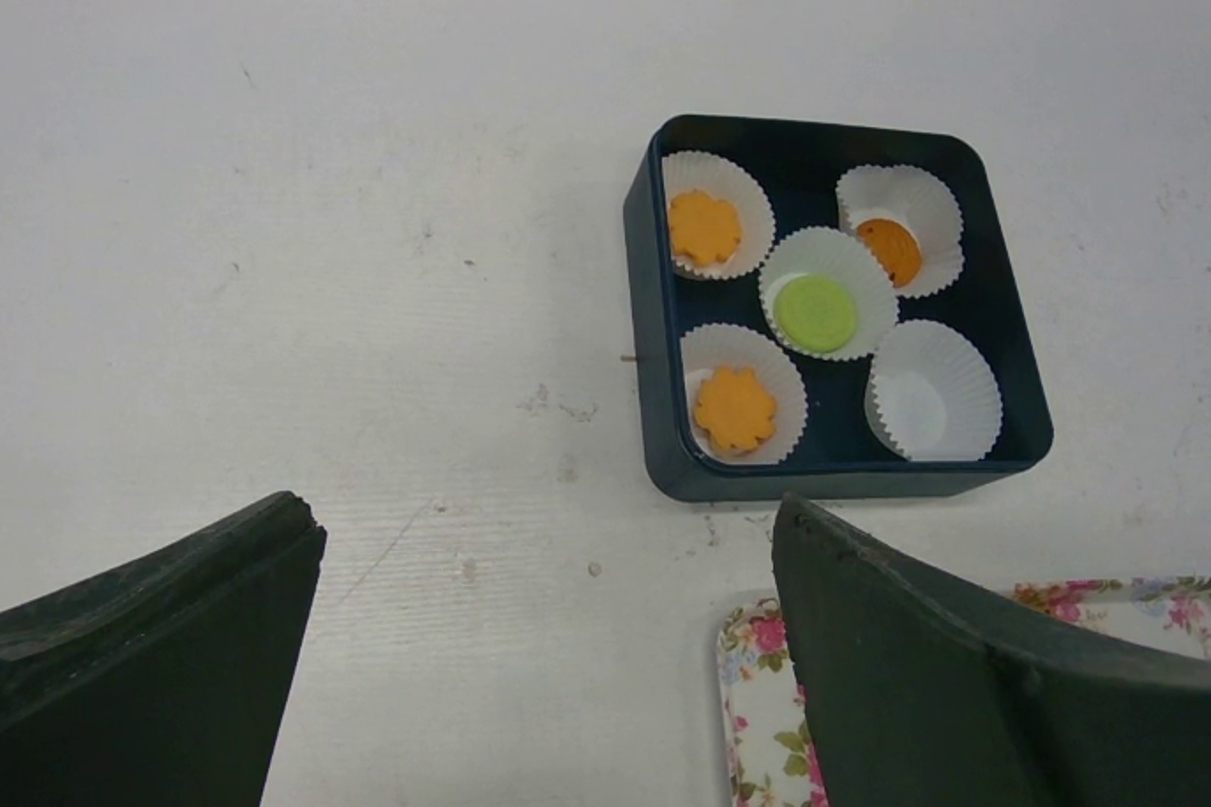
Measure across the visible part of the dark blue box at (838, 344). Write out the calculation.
True size ~ 19.6 cm
Edges: (831, 124), (844, 496)
Size in the image = sqrt((844 - 831)**2 + (496 - 124)**2) = 372 px
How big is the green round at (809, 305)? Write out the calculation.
True size ~ 4.3 cm
Edges: (788, 284), (845, 341)
Size in the image = sqrt((845 - 788)**2 + (341 - 284)**2) = 81 px
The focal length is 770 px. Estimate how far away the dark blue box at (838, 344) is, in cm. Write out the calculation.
Distance from the camera = focal length * true size / size in the image = 770 * 19.6 / 372 = 40.6 cm
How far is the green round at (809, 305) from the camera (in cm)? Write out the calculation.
Distance from the camera = focal length * true size / size in the image = 770 * 4.3 / 81 = 40.9 cm
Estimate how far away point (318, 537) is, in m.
0.15
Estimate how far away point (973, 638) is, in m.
0.08
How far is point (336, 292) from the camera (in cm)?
38.0
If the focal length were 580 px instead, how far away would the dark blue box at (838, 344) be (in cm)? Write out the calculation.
Distance from the camera = focal length * true size / size in the image = 580 * 19.6 / 372 = 30.6 cm
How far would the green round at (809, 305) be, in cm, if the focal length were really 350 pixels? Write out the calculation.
Distance from the camera = focal length * true size / size in the image = 350 * 4.3 / 81 = 18.6 cm
